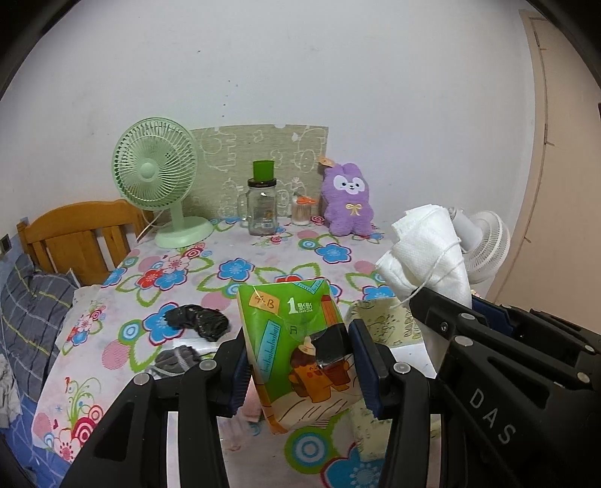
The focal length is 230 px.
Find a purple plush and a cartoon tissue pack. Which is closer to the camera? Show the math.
Purple plush: at (345, 190), depth ~ 58.3 cm
Cartoon tissue pack: at (299, 392), depth ~ 8.6 cm
Compare the depths: 8.6 < 58.3
Closer to the camera: cartoon tissue pack
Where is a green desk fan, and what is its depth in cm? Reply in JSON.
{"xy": [155, 161], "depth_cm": 36.3}
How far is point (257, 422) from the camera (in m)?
0.20
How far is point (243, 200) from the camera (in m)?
0.67
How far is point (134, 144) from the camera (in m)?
0.33
